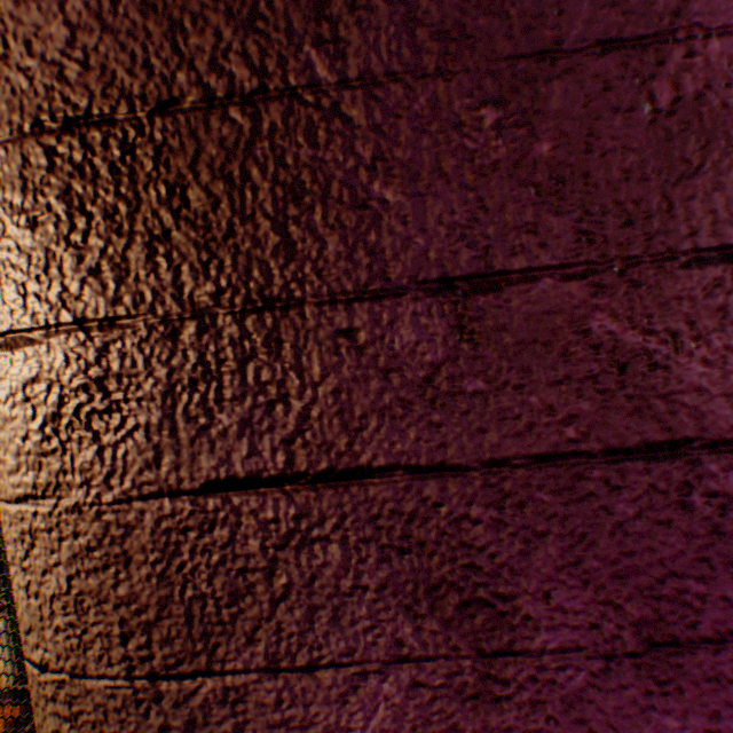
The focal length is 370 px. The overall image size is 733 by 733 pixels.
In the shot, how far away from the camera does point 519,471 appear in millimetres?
757

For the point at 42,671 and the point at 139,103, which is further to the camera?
the point at 42,671

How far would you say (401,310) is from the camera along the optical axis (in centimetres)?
75

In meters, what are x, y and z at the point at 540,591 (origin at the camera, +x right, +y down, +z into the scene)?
(0.36, 0.47, 0.77)

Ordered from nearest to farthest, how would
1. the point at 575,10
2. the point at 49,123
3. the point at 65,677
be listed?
the point at 575,10
the point at 49,123
the point at 65,677

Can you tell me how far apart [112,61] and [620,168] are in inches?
40.7

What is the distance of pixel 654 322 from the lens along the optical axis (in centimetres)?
73

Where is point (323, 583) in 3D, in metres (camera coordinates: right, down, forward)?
(-0.09, 0.47, 0.79)

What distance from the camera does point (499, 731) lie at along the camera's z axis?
2.60ft

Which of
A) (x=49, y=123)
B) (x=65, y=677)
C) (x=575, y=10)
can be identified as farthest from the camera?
(x=65, y=677)

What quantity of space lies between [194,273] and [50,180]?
359 mm

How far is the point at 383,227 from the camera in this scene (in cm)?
74

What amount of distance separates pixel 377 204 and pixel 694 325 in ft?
2.21

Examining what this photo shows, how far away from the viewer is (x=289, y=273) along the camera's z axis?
2.47 feet

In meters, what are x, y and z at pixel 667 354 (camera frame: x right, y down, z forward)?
(0.60, -0.02, 0.73)

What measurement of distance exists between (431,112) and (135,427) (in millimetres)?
889

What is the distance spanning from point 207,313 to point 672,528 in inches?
41.6

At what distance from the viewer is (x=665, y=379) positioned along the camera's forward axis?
733 millimetres

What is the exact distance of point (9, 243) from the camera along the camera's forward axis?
79 cm

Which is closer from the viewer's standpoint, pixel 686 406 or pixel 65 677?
pixel 686 406

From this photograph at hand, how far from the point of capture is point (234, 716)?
817 millimetres

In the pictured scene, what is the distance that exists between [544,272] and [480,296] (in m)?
0.13
